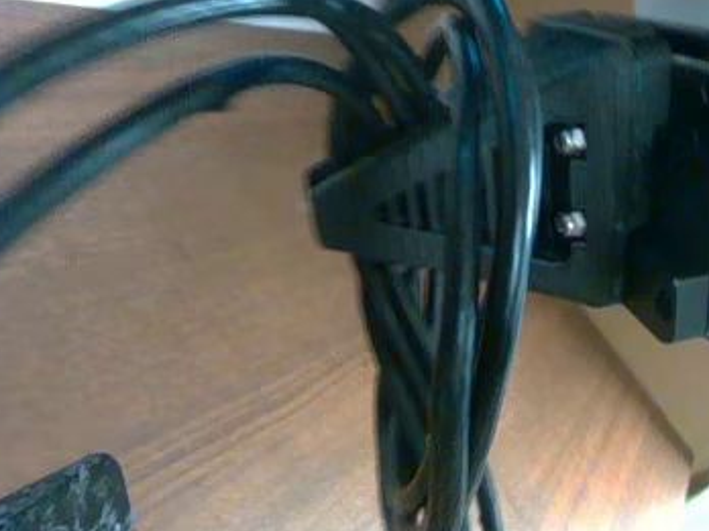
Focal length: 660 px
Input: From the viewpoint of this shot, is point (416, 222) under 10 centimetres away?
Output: No.
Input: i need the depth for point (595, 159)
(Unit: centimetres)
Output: 14.9 centimetres.
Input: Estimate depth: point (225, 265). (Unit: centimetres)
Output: 56.1 centimetres.
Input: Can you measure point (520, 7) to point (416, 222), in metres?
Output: 0.844 metres.
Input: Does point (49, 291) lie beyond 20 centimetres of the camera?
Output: Yes.
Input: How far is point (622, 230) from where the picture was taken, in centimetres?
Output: 15.5 centimetres.
